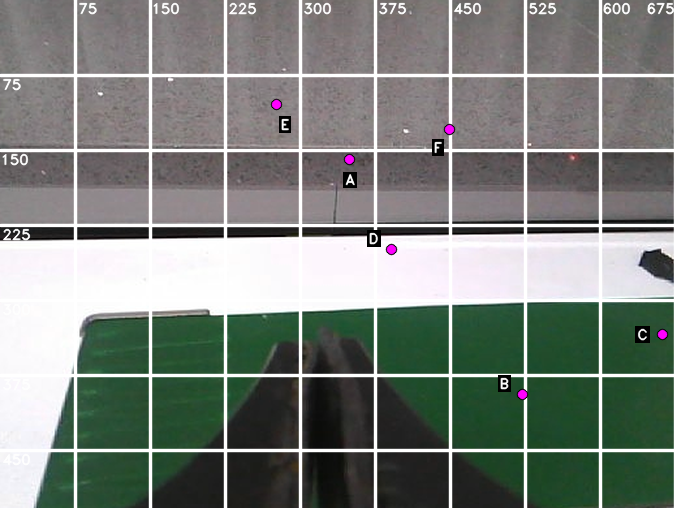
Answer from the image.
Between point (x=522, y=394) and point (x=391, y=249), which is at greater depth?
point (x=391, y=249)
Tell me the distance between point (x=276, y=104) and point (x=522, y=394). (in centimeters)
about 38.0 centimeters
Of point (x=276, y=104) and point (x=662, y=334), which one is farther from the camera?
point (x=276, y=104)
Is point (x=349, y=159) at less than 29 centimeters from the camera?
no
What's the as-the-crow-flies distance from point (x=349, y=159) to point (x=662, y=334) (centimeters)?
about 28.0 centimeters
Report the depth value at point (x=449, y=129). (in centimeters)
about 59.9 centimeters
